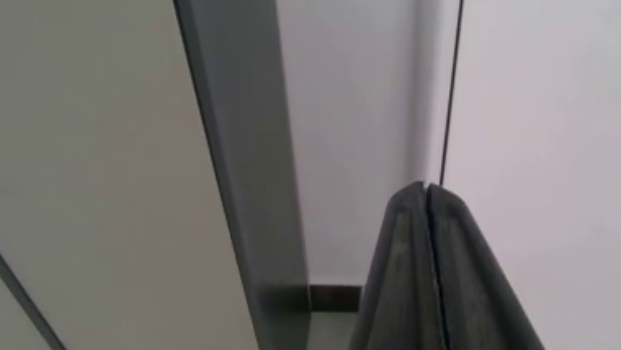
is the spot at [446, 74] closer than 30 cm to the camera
nope
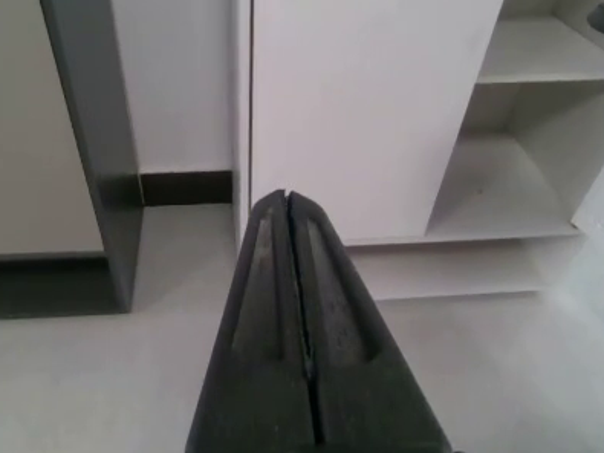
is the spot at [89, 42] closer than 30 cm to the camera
nope
